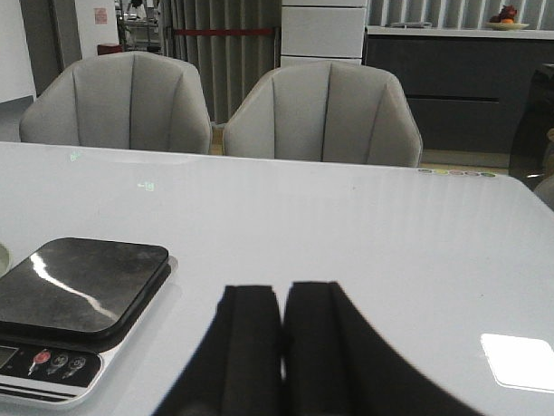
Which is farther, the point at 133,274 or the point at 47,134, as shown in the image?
the point at 47,134

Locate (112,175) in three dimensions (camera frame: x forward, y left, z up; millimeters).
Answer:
(799, 295, 59)

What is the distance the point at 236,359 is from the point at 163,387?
303mm

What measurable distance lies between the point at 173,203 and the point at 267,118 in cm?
54.4

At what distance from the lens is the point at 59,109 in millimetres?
1173

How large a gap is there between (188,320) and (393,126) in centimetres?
80.2

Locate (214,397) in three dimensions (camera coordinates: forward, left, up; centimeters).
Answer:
(7.2, 1.0, -3.0)

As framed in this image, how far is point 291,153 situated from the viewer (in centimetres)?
119.6

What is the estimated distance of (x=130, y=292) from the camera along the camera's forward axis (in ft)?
1.31

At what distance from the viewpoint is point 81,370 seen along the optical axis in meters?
0.33

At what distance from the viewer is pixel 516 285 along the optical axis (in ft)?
1.67

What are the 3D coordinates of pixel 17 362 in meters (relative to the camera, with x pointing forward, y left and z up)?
(0.340, 0.195, -0.116)

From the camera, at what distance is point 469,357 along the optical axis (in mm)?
401

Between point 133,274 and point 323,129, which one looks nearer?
point 133,274

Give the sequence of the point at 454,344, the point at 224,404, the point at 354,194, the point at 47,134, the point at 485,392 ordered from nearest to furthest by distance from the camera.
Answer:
the point at 224,404 → the point at 485,392 → the point at 454,344 → the point at 354,194 → the point at 47,134

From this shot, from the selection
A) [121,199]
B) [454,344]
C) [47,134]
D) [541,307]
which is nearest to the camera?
[454,344]

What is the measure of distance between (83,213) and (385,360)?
641 millimetres

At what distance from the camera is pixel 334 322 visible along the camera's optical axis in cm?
9.3

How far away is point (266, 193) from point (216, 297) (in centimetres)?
30.1

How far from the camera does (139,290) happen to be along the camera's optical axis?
404 mm

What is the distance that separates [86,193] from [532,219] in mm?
689

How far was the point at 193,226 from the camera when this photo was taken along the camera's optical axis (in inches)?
24.44

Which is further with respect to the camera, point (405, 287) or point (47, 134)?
point (47, 134)
